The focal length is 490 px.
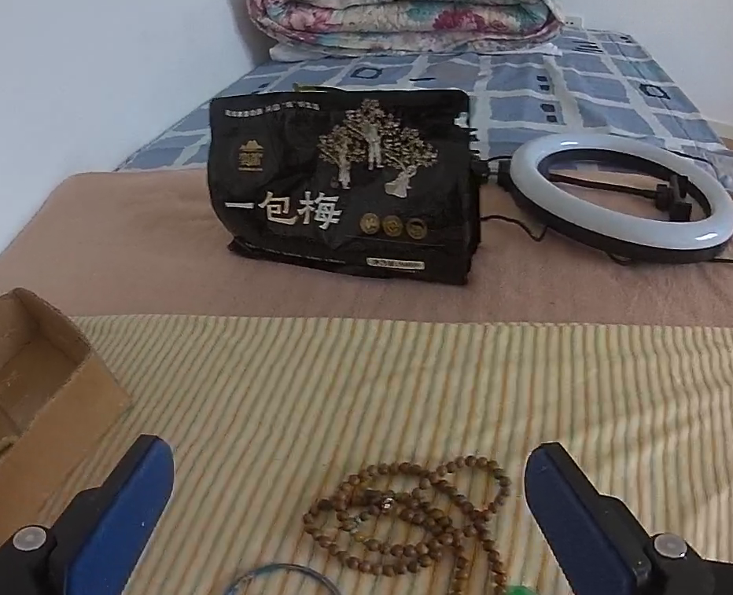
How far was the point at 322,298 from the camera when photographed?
0.397 meters

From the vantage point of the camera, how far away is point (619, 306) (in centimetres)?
34.7

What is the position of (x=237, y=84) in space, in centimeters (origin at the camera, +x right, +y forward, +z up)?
(-30.1, 103.8, 50.7)

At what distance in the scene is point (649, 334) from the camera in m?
0.316

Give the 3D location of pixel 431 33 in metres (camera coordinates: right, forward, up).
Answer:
(0.154, 0.984, 0.605)

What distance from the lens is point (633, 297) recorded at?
352mm

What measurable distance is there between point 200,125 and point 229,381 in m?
0.673

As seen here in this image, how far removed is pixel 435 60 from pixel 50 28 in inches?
30.34

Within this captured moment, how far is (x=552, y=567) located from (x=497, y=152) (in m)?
0.497

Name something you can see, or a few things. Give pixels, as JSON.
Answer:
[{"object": "brown bead necklace", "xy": [419, 531]}]

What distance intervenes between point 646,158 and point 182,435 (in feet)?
1.868

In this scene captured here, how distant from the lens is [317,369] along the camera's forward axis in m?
0.337

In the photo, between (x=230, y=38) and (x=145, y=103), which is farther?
(x=230, y=38)

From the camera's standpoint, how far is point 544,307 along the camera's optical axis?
1.182 ft

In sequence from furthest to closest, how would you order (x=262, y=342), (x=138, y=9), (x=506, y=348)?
(x=138, y=9) → (x=262, y=342) → (x=506, y=348)

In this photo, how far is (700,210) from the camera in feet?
1.371

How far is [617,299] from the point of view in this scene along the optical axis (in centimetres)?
35.4

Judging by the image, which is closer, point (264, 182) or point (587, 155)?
point (264, 182)
